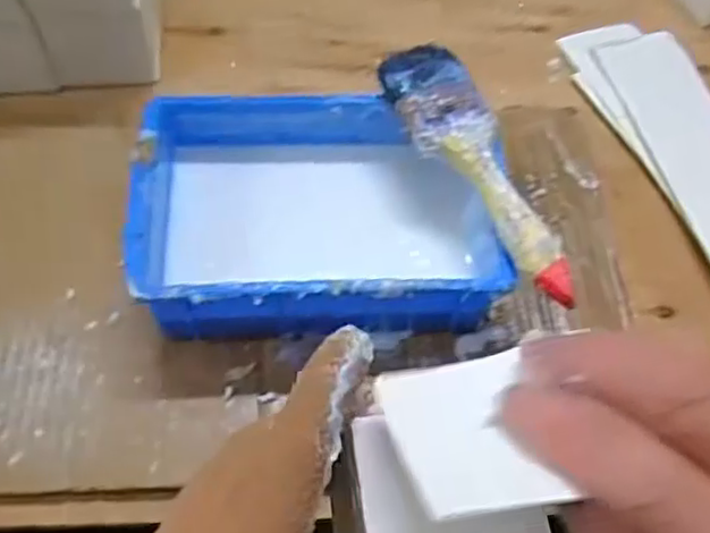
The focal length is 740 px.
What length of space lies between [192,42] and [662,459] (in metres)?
0.458

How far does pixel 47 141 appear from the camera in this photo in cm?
51.9

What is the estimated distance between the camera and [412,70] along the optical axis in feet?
1.407

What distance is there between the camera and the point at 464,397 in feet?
0.855

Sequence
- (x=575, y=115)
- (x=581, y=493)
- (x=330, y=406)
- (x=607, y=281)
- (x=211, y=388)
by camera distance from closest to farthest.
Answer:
1. (x=581, y=493)
2. (x=330, y=406)
3. (x=211, y=388)
4. (x=607, y=281)
5. (x=575, y=115)

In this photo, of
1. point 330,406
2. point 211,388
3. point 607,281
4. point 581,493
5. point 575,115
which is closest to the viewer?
point 581,493

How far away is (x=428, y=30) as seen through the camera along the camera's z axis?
1.894ft

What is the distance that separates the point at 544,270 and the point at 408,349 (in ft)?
0.320

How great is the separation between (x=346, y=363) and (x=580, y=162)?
0.994 ft

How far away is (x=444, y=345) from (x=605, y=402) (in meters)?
0.200

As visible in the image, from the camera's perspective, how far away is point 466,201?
433 millimetres

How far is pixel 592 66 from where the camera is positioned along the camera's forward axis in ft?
1.799

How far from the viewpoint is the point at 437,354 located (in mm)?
425

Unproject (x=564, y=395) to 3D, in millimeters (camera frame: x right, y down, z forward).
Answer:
(67, 41, 238)

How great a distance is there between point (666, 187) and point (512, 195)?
15.4 cm

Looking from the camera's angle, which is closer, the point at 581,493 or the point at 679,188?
the point at 581,493

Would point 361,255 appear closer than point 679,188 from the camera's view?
Yes

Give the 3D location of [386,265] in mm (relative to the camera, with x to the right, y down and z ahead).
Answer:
(18, 0, 434)

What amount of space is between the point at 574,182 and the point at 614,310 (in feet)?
0.324

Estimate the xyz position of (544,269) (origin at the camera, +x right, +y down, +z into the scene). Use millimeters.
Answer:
(95, 1, 371)

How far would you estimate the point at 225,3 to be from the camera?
1.906 feet

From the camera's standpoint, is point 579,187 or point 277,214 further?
point 579,187

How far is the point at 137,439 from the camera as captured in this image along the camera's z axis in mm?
393
